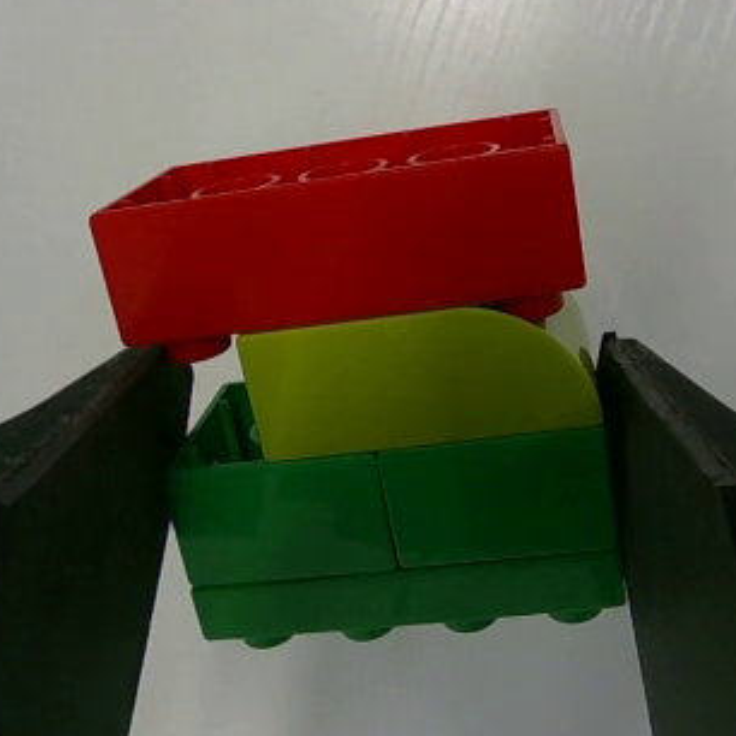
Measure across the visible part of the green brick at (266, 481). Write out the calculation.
Physical size ≈ 2.9 cm
Edges: (171, 490), (377, 471)
Apparent size = √((377 − 171)² + (490 − 471)²) = 207 px
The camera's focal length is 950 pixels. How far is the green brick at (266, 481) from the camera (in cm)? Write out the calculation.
Distance from the camera = focal length × physical size / apparent size = 950 × 2.9 / 207 = 13.3 cm
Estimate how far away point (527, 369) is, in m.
0.121
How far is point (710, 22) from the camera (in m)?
0.203
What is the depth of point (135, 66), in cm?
21.6
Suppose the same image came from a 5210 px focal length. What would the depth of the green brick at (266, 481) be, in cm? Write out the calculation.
Distance from the camera = focal length × physical size / apparent size = 5210 × 2.9 / 207 = 73.0 cm
